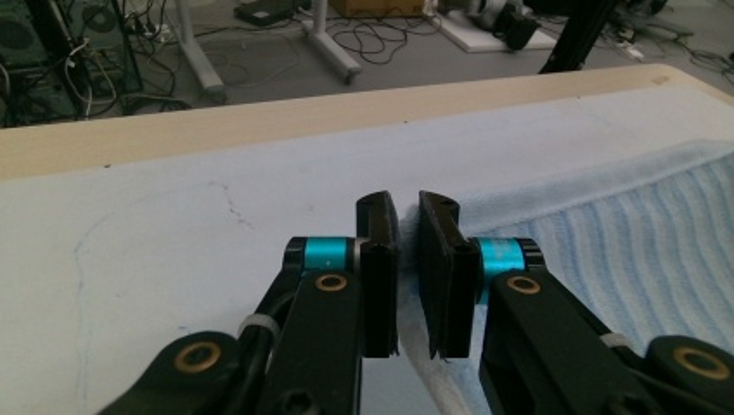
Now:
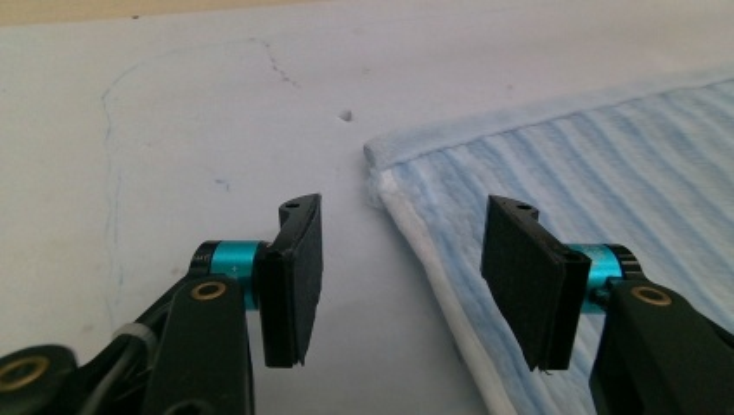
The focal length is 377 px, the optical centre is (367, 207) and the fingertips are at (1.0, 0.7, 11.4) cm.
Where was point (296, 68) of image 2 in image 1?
[251, 209]
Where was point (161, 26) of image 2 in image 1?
[130, 174]
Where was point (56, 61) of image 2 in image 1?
[32, 216]
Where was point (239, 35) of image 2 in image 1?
[201, 179]
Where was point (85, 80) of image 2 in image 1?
[59, 234]
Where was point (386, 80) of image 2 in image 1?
[329, 216]
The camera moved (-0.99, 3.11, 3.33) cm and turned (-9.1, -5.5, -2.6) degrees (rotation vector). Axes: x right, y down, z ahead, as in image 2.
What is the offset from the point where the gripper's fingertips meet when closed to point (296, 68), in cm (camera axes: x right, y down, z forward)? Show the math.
In image 1: (251, 209)
Lens distortion: small
With the camera's turn undone = (251, 209) rotated by (9.1, 5.5, 2.6) degrees = (290, 145)
Disparity in y = 145 - 68 = 77 px
Pixels from centre = 145 - 207 = -62 px
Depth = (focal length × move down - pixels from centre × move ahead) / disparity = (377 × 3.11 - (-62) × 3.33) / 77 = (1172.47 - (-206.46)) / 77 = 1378.93 / 77 = 17.9 cm
Right of the camera = (x - centre x) × depth / focal length = (296 - 367) × 17.9 / 377 = -3.4 cm
Down from the camera = (y - centre y) × depth / focal length = (68 - 207) × 17.9 / 377 = -6.6 cm
From the fingertips = (right, down, depth) - fingertips = (-3.4, -6.6, 17.9) - (1.0, 0.7, 11.4) = (-4.4, -7.3, 6.5) cm
Would the fingertips close on that exact spot? no
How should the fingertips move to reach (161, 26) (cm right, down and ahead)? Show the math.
In image 1: (130, 174)
Lens distortion: small
With the camera's turn undone = (130, 174) rotated by (9.1, 5.5, 2.6) degrees = (175, 106)
Disparity in y = 106 - 26 = 80 px
Pixels from centre = 106 - 207 = -101 px
Depth = (focal length × move down - pixels from centre × move ahead) / disparity = (377 × 3.11 - (-101) × 3.33) / 80 = (1172.47 - (-336.33)) / 80 = 1508.8 / 80 = 18.9 cm
Right of the camera = (x - centre x) × depth / focal length = (161 - 367) × 18.9 / 377 = -10.3 cm
Down from the camera = (y - centre y) × depth / focal length = (26 - 207) × 18.9 / 377 = -9.1 cm
From the fingertips = (right, down, depth) - fingertips = (-10.3, -9.1, 18.9) - (1.0, 0.7, 11.4) = (-11.3, -9.8, 7.5) cm
Would the fingertips close on that exact spot? no
